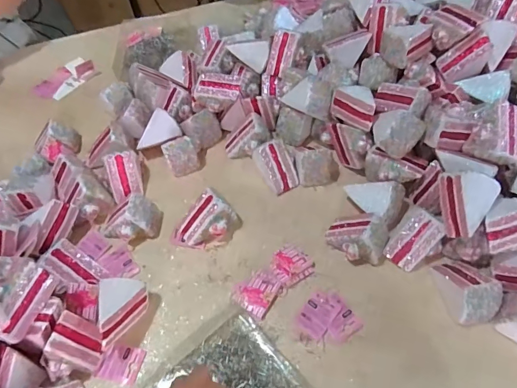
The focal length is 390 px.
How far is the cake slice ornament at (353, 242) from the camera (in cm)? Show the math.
Opposite edges: (325, 237), (388, 237)
Actual size ≈ 9.8 cm
Size in pixels = 388 - 325 = 63 px
Depth = focal length × actual size / size in pixels = 390 × 9.8 / 63 = 60.7 cm
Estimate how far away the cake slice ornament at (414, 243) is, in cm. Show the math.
Opposite edges: (433, 215), (397, 266)
Actual size ≈ 9.6 cm
Size in pixels = √((433 - 397)² + (266 - 215)²) = 62 px
Depth = focal length × actual size / size in pixels = 390 × 9.6 / 62 = 60.4 cm
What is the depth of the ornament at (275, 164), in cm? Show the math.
Opposite edges: (263, 143), (290, 190)
Actual size ≈ 9.7 cm
Size in pixels = √((290 - 263)² + (190 - 143)²) = 54 px
Depth = focal length × actual size / size in pixels = 390 × 9.7 / 54 = 70.1 cm
